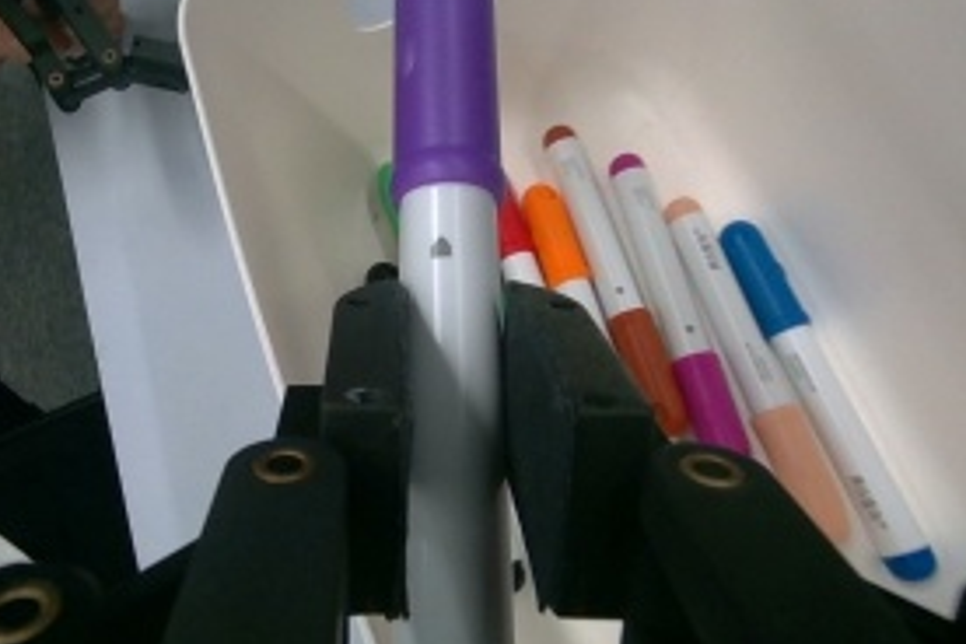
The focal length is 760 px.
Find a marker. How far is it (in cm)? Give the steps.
Pixel: (890, 523)
Edge pixels: (731, 224), (920, 580)
Size in pixels = sqrt((920 - 731)**2 + (580 - 224)**2) = 403 px
Actual size ~ 13.3 cm
Distance = focal length * actual size / size in pixels = 760 * 13.3 / 403 = 25.1 cm
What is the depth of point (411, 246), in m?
0.11
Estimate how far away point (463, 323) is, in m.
0.10
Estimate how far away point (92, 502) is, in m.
0.43
